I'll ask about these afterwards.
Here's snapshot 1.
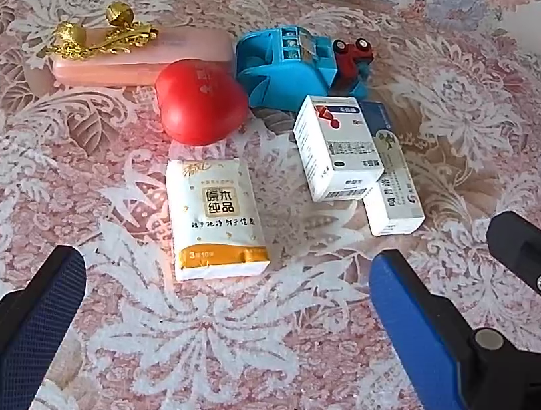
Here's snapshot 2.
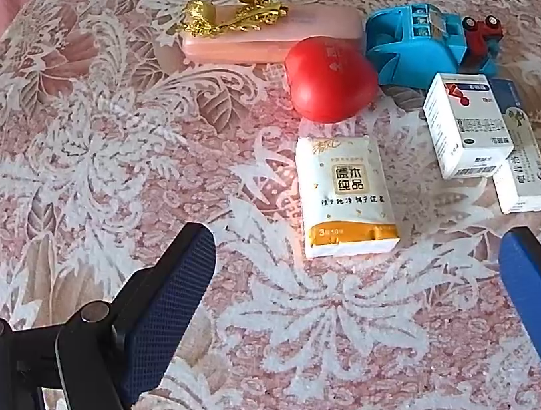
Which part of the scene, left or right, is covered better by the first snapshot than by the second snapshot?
right

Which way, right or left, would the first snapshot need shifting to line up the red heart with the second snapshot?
right

